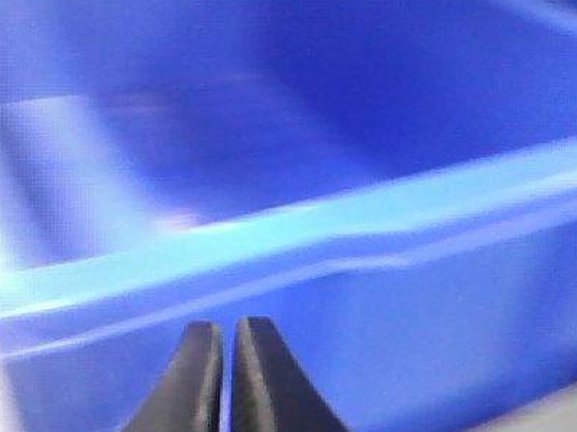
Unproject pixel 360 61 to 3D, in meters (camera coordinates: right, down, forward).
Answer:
(0.057, -0.123, 0.568)

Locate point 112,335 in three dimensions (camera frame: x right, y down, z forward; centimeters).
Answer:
(-4.9, 3.3, 19.5)

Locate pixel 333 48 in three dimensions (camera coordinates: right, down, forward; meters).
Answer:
(0.036, -0.136, 0.579)

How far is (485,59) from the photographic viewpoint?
465 mm

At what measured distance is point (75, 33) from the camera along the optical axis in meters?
0.614

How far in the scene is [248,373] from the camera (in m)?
0.098

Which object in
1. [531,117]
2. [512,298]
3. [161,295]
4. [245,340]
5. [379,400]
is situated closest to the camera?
[245,340]

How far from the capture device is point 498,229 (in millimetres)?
247

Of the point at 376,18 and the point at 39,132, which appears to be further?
the point at 39,132

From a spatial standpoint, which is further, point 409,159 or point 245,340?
point 409,159

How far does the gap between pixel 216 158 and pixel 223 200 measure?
51 millimetres

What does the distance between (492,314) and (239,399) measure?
6.94 inches

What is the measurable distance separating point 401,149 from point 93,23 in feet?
0.955

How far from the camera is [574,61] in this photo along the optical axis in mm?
405

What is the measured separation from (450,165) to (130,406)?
317mm

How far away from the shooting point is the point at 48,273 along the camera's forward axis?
19.8cm

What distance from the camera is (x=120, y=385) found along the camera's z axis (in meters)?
0.214

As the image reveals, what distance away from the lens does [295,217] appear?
229 millimetres

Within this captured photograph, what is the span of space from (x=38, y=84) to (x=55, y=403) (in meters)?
0.476

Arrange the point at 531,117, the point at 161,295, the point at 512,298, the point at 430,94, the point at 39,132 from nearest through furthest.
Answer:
the point at 161,295
the point at 512,298
the point at 531,117
the point at 430,94
the point at 39,132

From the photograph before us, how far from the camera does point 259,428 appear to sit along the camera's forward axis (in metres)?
0.087

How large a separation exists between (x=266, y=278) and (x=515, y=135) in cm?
28.9

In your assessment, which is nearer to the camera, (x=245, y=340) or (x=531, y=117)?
(x=245, y=340)
